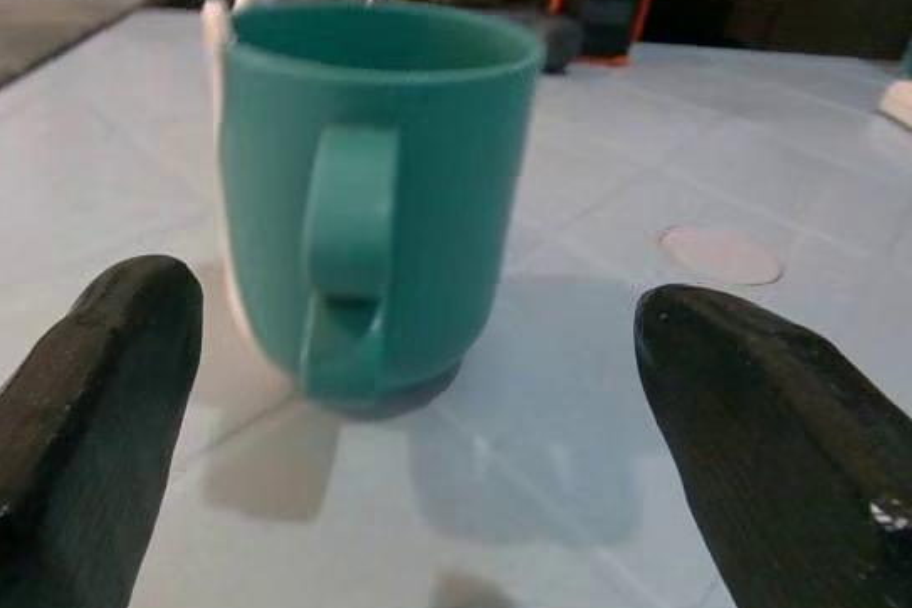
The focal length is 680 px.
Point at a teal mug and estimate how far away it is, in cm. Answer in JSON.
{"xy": [372, 130], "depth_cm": 13.2}
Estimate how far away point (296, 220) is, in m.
0.146
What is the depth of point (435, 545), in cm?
15.4
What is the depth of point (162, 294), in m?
0.085
